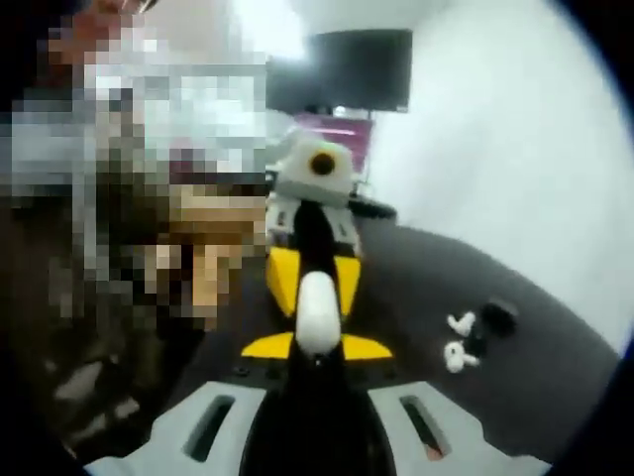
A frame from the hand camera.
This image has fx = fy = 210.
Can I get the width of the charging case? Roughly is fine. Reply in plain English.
Something like 2 cm.
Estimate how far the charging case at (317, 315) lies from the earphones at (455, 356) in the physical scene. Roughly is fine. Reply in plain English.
About 10 cm.
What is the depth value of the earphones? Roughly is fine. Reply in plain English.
It's about 10 cm away.
